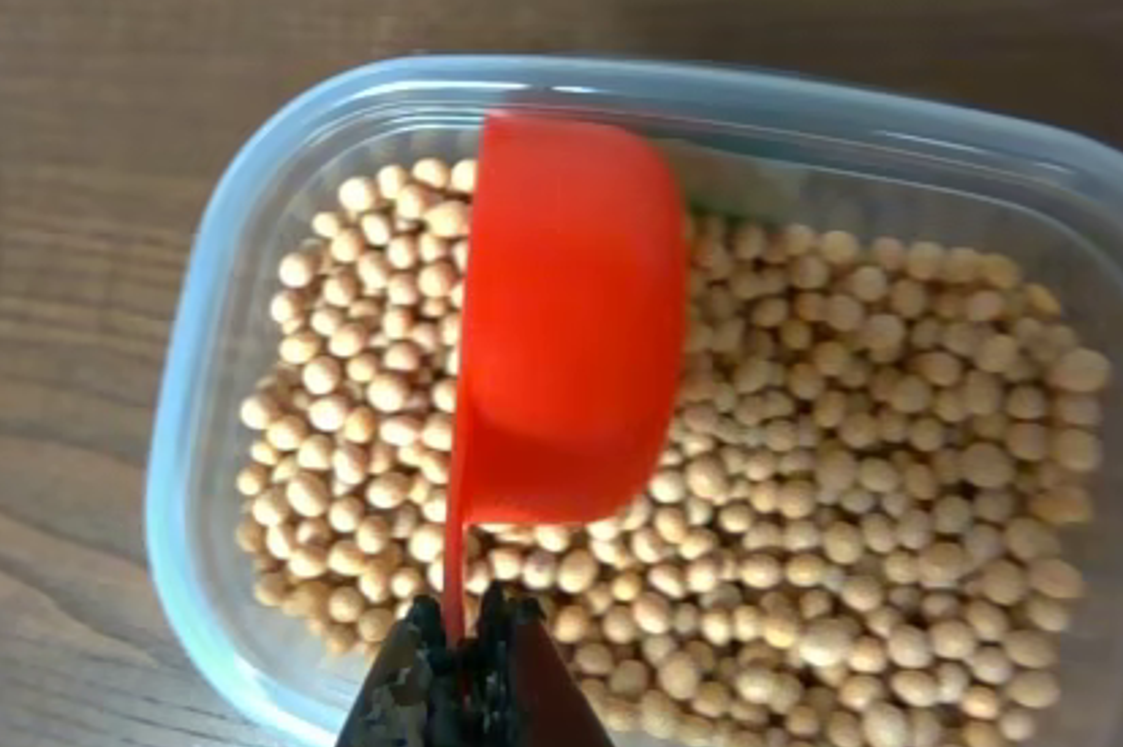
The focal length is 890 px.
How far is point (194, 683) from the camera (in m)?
0.224
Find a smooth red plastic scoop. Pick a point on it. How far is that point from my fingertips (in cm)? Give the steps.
Where the fingertips would meet: pixel (441, 694), depth ≈ 9.5 cm
Smooth red plastic scoop: pixel (575, 278), depth ≈ 10.7 cm
Ahead = object depth - fingertip depth = 10.7 - 9.5 = 1.2 cm
Right of the fingertips ≈ 1.6 cm
Down from the fingertips ≈ -4.6 cm
Total distance = sqrt(ahead^2 + right^2 + down^2) = sqrt(1.2^2 + 1.6^2 + (-4.6)^2) = 5.0 cm
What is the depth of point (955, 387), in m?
0.146
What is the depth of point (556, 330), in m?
0.106
